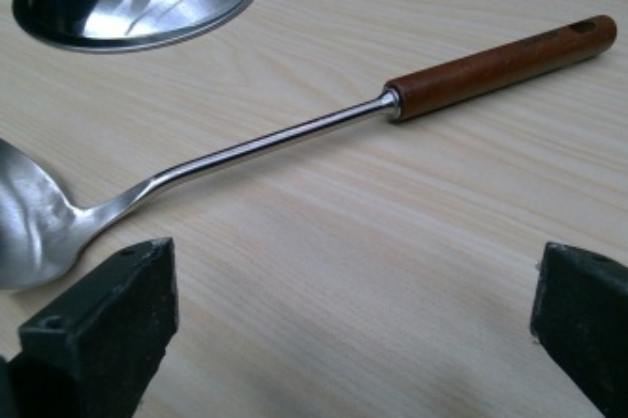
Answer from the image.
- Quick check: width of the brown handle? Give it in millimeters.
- 16 mm.
